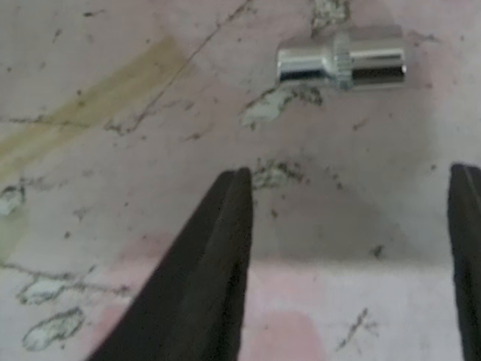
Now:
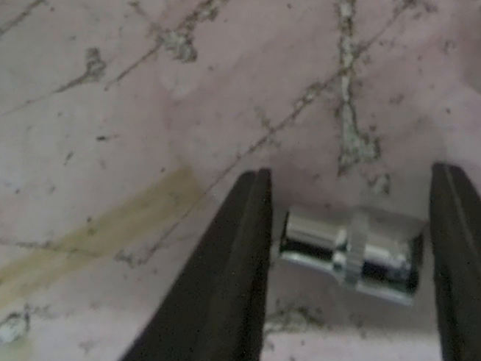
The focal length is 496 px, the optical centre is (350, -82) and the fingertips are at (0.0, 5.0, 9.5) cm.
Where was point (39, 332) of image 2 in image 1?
[34, 203]
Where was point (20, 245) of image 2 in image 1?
[14, 121]
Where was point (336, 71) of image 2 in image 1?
out of view
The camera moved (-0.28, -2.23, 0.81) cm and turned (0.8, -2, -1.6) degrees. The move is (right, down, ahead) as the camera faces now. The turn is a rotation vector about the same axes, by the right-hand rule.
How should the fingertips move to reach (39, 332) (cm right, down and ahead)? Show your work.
In image 1: (34, 203)
Lens distortion: small
Corrected for the turn = (34, 203) rotated by (-0.8, 2, 1.6) degrees = (48, 197)
Disparity in y = 197 - 332 = -135 px
Pixels from centre = 197 - (-82) = 279 px
Depth = (focal length * move down - pixels from centre * move ahead) / disparity = (496 * (-2.23) - 279 * 0.81) / (-135) = (-1106.08 - 225.99) / (-135) = -1332.07 / (-135) = 9.9 cm
Right of the camera ≈ -6.3 cm
Down from the camera ≈ 7.8 cm
From the fingertips = (right, down, depth) - fingertips = (-6.3, 7.8, 9.9) - (0.0, 5.0, 9.5) = (-6.3, 2.8, 0.4) cm
Would the fingertips close on that exact spot? no
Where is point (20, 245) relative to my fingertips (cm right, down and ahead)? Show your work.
In image 1: (14, 121)
Lens distortion: small
Corrected for the turn = (14, 121) rotated by (-0.8, 2, 1.6) degrees = (31, 115)
Disparity in y = 115 - 245 = -130 px
Pixels from centre = 115 - (-82) = 197 px
Depth = (focal length * move down - pixels from centre * move ahead) / disparity = (496 * (-2.23) - 197 * 0.81) / (-130) = (-1106.08 - 159.57) / (-130) = -1265.65 / (-130) = 9.7 cm
Right of the camera ≈ -6.5 cm
Down from the camera ≈ 6.1 cm
From the fingertips = (right, down, depth) - fingertips = (-6.5, 6.1, 9.7) - (0.0, 5.0, 9.5) = (-6.5, 1.1, 0.2) cm
Would the fingertips close on that exact spot? no
